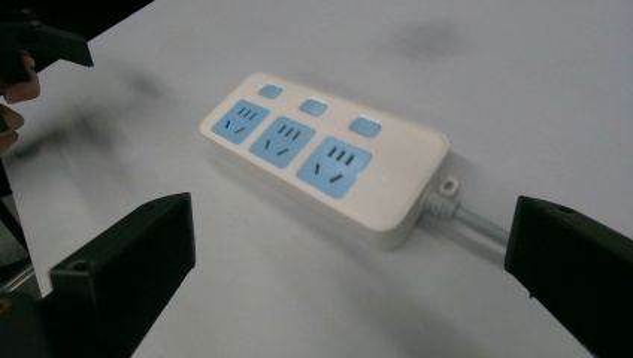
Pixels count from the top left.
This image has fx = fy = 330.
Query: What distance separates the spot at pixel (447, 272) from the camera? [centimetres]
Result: 16.7
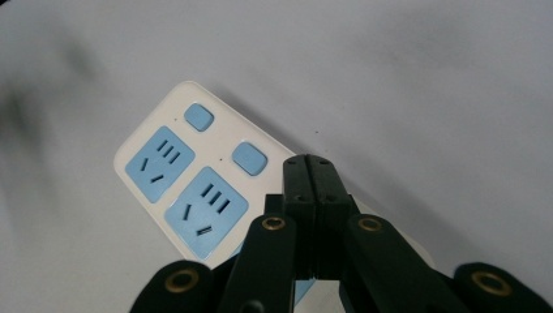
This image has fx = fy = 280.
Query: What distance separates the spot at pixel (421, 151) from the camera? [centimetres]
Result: 14.5
